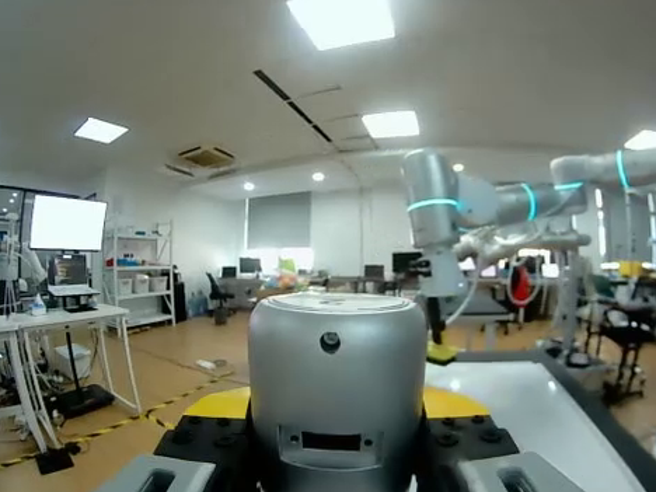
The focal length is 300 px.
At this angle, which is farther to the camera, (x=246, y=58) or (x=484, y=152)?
(x=484, y=152)

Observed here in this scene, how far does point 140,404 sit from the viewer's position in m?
1.649

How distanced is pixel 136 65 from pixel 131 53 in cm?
16.0

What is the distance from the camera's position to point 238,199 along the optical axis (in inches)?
250.14

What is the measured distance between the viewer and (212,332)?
158.73 inches

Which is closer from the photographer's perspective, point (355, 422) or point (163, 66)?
point (355, 422)

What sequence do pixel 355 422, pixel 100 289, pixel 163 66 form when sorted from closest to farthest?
pixel 355 422 → pixel 163 66 → pixel 100 289

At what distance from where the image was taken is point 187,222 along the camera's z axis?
5.261 m

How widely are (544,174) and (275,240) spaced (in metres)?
5.334

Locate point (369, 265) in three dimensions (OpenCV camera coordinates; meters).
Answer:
(0.731, 0.347, 5.219)

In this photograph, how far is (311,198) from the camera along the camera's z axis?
579.2 cm

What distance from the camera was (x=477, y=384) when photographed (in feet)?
1.731

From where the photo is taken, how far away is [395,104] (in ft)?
9.191

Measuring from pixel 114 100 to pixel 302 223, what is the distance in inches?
163.89

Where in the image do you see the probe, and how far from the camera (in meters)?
(335, 407), 0.064 meters

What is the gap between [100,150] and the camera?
10.319 feet

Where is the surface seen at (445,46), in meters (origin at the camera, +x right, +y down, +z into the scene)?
(0.884, -1.577, 1.807)

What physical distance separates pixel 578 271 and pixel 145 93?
13.264 feet
